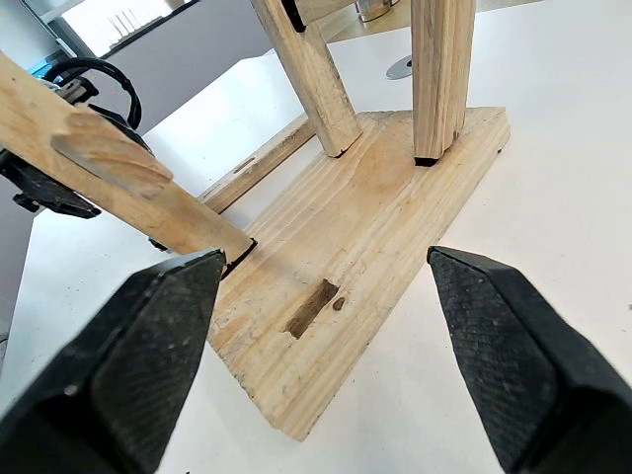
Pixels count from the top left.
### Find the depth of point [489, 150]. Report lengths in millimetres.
Its depth is about 197 mm.

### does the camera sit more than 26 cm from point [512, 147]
No.

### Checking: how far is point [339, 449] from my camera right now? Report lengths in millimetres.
It's about 132 mm away.

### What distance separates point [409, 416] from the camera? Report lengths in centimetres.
Maybe 12.7 cm.

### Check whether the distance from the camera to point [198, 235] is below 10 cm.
No.

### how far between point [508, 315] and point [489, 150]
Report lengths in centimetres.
That's roughly 17.2 cm.

